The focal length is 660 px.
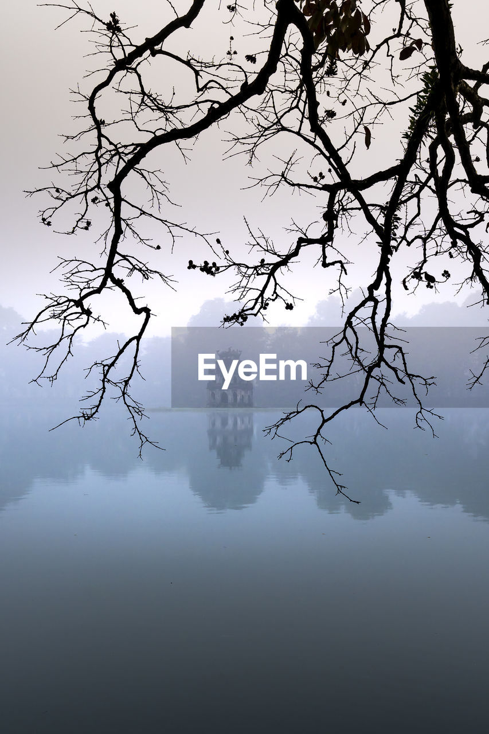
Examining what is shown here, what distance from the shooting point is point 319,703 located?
14.8 ft

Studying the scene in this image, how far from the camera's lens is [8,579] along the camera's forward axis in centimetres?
716

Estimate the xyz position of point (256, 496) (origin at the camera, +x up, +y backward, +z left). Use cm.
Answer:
(-235, -1189, -22)

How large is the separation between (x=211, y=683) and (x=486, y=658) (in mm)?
2158

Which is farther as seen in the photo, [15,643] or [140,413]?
[15,643]

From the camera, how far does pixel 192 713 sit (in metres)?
4.41

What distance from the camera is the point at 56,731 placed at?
4.16m

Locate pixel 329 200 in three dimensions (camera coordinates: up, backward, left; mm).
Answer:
(996, -3939, -509)

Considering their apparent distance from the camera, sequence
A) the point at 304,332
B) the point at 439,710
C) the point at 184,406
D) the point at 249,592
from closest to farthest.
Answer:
1. the point at 439,710
2. the point at 249,592
3. the point at 184,406
4. the point at 304,332

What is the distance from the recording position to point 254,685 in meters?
4.77

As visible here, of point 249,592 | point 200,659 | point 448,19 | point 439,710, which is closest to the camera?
point 448,19

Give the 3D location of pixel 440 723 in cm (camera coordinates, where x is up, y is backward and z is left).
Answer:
(-230, -425, -127)

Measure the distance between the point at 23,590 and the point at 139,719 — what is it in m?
2.89

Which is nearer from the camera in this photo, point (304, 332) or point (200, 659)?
point (200, 659)

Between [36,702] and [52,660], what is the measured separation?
658mm

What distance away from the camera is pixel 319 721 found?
430 centimetres

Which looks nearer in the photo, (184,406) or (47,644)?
(47,644)

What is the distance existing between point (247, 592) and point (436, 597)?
1.88m

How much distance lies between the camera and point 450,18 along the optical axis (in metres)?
3.36

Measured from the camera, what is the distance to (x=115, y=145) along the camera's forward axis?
12.5 ft

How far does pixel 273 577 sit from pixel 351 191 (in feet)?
15.2

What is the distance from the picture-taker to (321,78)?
3.91m

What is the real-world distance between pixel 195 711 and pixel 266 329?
49629 millimetres
